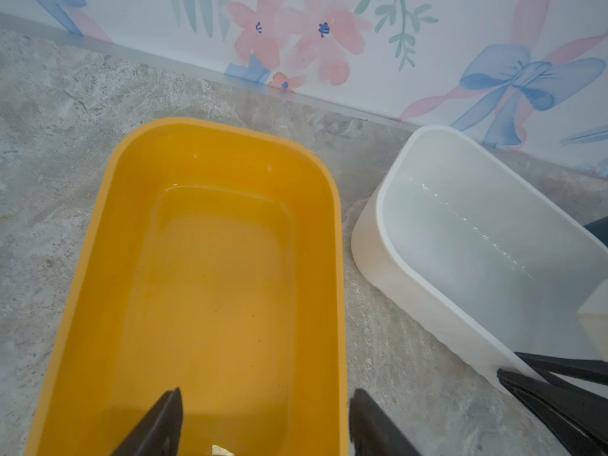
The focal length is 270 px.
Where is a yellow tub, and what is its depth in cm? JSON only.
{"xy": [205, 301], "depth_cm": 22.6}
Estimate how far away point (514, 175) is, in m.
0.255
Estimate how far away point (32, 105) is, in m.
0.250
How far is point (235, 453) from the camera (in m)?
0.198
